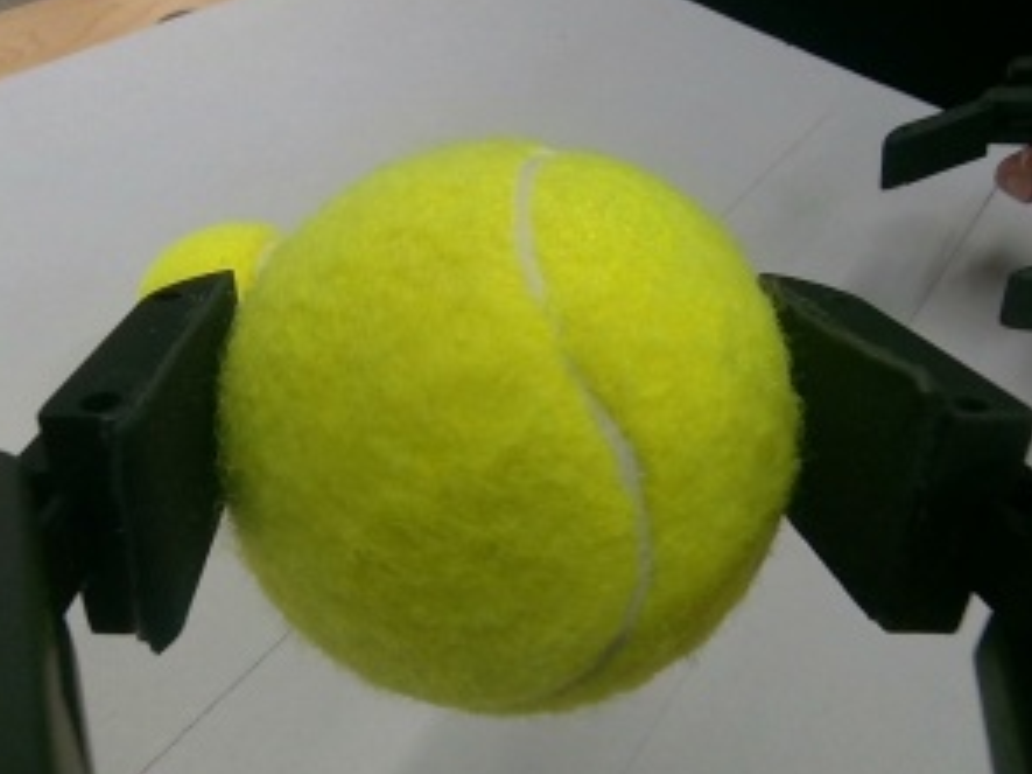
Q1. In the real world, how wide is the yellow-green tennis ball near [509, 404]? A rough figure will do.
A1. 7 cm

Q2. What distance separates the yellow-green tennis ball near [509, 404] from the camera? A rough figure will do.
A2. 7 cm

